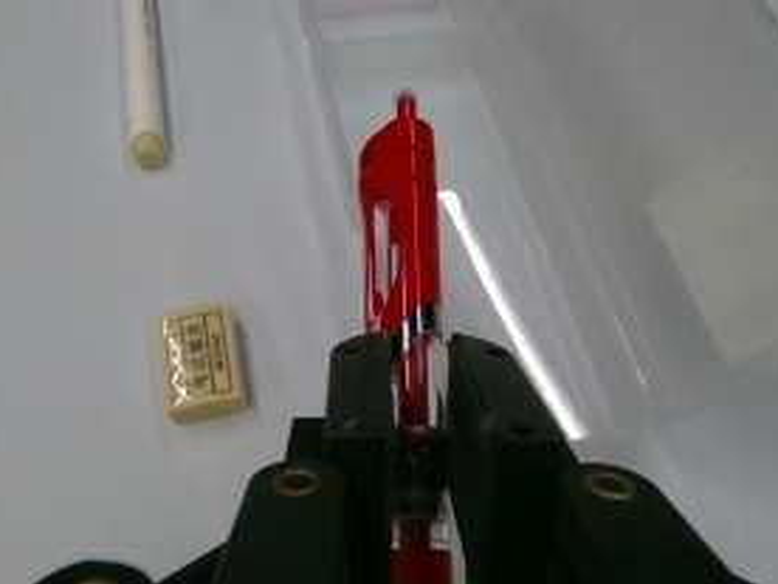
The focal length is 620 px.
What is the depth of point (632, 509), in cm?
6.2
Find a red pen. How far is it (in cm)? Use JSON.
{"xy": [398, 184], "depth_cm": 10.1}
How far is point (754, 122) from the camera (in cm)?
14.9
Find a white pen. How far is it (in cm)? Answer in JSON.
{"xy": [142, 38], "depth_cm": 24.5}
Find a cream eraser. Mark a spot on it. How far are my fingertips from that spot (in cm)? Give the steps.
Where the fingertips would meet: at (402, 374), depth ≈ 11.2 cm
Cream eraser: at (198, 342), depth ≈ 18.4 cm
Ahead = object depth - fingertip depth = 18.4 - 11.2 = 7.2 cm
Right of the fingertips ≈ -5.6 cm
Down from the fingertips ≈ -0.5 cm
Straight-line distance = √(ahead² + right² + down²) = √(7.2² + (-5.6)² + (-0.5)²) = 9.1 cm
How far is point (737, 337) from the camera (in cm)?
15.5
